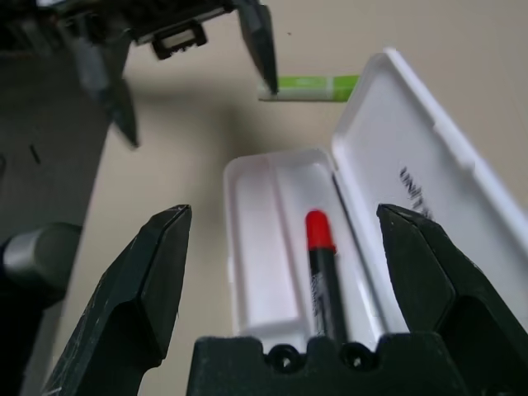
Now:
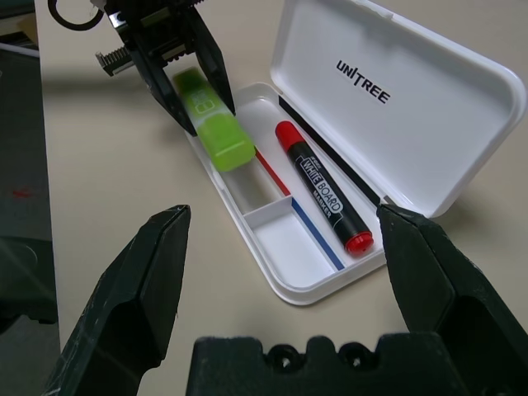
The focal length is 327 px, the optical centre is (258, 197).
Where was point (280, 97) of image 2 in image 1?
[333, 174]
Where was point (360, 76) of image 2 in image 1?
[421, 201]
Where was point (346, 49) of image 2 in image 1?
[415, 159]
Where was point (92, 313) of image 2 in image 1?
on the gripper
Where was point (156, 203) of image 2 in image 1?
hidden
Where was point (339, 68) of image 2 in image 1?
[402, 176]
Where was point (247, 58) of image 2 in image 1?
[318, 104]
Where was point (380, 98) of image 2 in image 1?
hidden
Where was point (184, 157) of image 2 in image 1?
[210, 221]
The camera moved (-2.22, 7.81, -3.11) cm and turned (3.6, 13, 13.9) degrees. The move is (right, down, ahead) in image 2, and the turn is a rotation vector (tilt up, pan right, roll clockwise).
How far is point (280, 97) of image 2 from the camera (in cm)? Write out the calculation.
Same point in image 1: (333, 174)
Lens distortion: small
Without the rotation = (333, 174) rotated by (-3.6, -13, -13.9) degrees = (253, 187)
Disparity in y = 187 − 97 = 90 px
Pixels from centre = 187 − 197 = -10 px
Depth = (focal length × move down − pixels from centre × move ahead) / disparity = (327 × 7.81 − (-10) × (-3.11)) / 90 = (2553.87 − 31.1) / 90 = 2522.77 / 90 = 28.0 cm
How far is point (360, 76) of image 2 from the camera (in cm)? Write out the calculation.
Same point in image 1: (421, 201)
Lens distortion: small
Without the rotation = (421, 201) rotated by (-3.6, -13, -13.9) degrees = (336, 193)
Disparity in y = 193 − 76 = 117 px
Pixels from centre = 193 − 197 = -4 px
Depth = (focal length × move down − pixels from centre × move ahead) / disparity = (327 × 7.81 − (-4) × (-3.11)) / 117 = (2553.87 − 12.44) / 117 = 2541.43 / 117 = 21.7 cm
